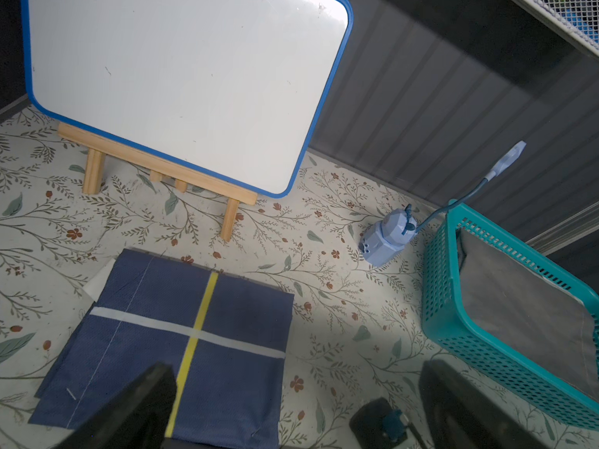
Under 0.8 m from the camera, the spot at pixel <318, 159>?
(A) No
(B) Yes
(B)
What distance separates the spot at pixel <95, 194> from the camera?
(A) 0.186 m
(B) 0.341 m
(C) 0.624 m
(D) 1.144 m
(B)
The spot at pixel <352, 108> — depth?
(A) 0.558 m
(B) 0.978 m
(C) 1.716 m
(A)
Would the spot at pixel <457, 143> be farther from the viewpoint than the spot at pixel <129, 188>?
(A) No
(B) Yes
(B)
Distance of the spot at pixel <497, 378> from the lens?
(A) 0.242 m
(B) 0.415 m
(B)
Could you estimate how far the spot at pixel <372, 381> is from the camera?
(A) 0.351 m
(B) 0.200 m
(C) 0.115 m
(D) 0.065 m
(A)
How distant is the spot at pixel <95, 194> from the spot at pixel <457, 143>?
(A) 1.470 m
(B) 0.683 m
(B)
